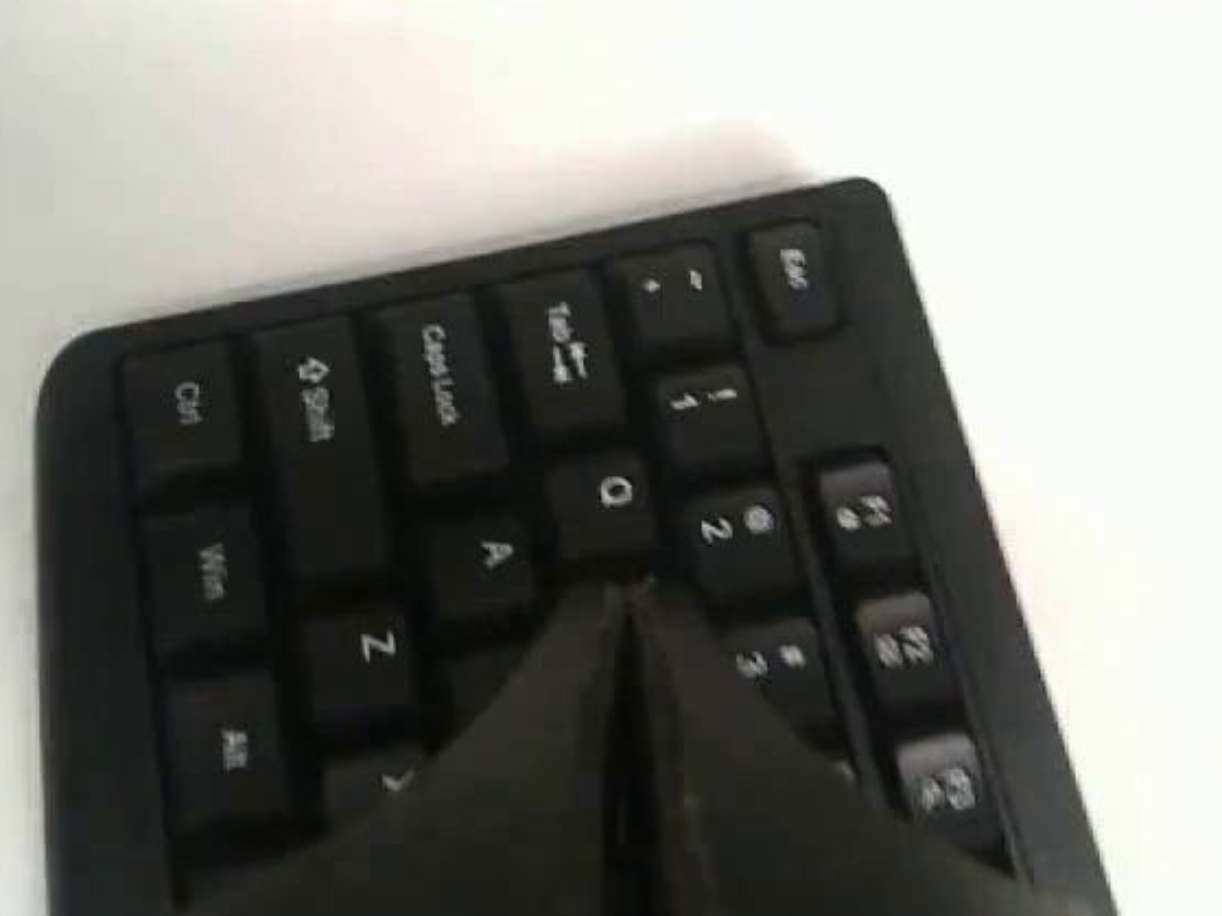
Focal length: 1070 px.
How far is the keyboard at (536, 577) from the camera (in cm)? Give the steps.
Actual size ≈ 14.1 cm
Endpoints: (41, 600), (999, 557)
Size in pixels = √((999 - 41)² + (600 - 557)²) = 959 px
Depth = focal length · actual size / size in pixels = 1070 · 14.1 / 959 = 15.7 cm
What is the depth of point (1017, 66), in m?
0.199
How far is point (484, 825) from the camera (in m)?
0.068
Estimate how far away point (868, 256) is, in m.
0.171
